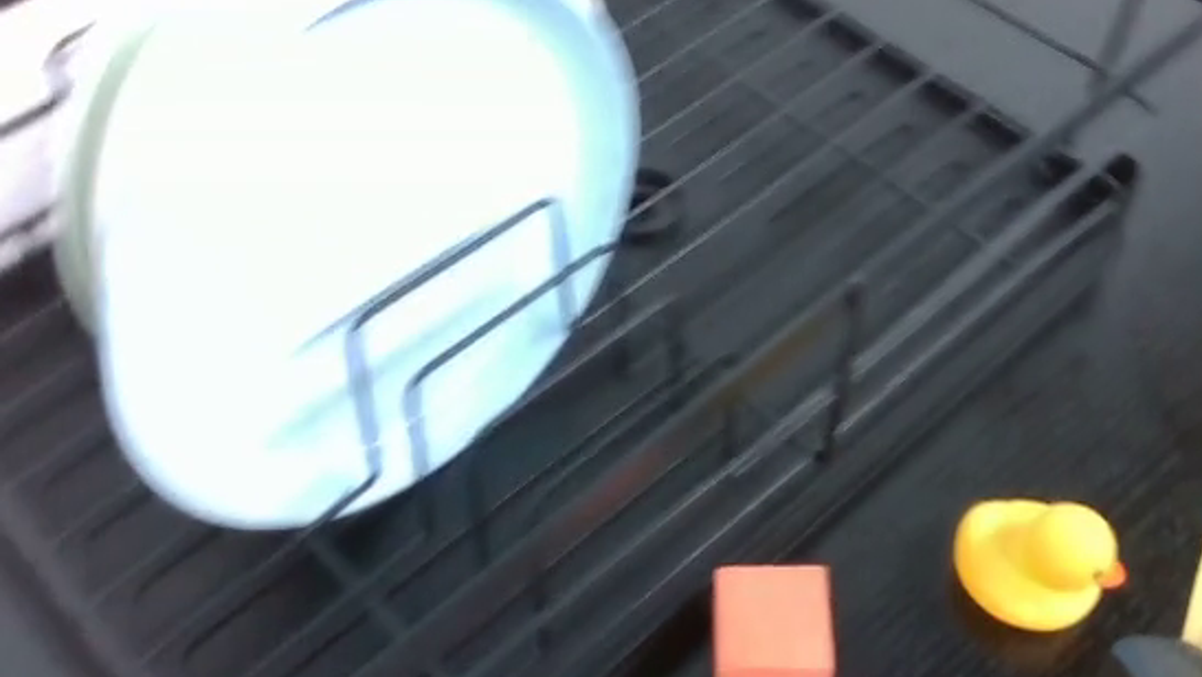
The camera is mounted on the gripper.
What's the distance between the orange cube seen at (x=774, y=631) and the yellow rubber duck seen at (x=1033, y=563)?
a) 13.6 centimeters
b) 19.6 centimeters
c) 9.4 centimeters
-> c
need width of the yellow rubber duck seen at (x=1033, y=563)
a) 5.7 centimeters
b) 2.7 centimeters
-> a
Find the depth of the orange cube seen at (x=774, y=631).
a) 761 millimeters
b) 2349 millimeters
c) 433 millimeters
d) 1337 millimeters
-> c
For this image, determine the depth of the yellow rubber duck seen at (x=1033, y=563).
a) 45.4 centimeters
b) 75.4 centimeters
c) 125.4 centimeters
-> a
